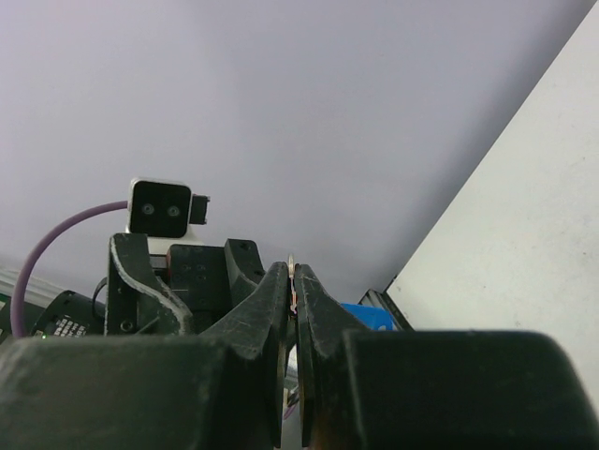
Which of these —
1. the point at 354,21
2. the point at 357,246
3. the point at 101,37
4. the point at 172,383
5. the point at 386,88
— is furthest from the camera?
the point at 357,246

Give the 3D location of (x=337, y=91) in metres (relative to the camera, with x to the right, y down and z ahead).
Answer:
(0.075, -0.248, 0.688)

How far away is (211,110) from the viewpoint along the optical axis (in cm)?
66.0

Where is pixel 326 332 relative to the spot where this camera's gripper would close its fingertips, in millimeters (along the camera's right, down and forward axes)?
(9, 4, -71)

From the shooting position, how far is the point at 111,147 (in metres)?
0.65

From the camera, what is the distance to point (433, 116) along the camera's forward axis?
29.18 inches

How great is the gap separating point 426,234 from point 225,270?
67.6cm

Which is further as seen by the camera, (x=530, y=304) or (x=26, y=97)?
(x=26, y=97)

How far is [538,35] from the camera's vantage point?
28.25 inches

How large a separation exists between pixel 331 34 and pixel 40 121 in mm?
523

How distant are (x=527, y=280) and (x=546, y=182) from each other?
0.563 ft

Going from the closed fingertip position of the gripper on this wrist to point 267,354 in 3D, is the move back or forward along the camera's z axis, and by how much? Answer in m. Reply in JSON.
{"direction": "back", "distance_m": 0.084}

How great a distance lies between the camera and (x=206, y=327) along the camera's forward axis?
0.738ft

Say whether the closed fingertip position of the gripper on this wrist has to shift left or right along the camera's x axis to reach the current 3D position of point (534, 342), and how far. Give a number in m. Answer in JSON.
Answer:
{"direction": "right", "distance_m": 0.024}

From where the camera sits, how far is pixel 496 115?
2.506 ft

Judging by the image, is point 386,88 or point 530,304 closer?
point 530,304

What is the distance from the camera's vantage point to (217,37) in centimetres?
61.9

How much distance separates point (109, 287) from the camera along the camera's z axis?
214 millimetres

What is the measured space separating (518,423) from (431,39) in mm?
784

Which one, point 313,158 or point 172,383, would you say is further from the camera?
point 313,158

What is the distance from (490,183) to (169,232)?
0.63m

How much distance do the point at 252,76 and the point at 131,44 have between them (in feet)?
0.66

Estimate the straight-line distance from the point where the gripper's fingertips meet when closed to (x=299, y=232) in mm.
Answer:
635

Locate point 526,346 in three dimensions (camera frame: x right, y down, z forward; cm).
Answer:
(2.0, 1.1, 3.3)

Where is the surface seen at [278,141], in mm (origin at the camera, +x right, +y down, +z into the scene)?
(-36, -157, 703)

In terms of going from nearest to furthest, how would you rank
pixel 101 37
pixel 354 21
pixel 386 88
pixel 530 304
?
pixel 530 304 → pixel 101 37 → pixel 354 21 → pixel 386 88

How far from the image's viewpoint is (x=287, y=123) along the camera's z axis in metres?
0.69
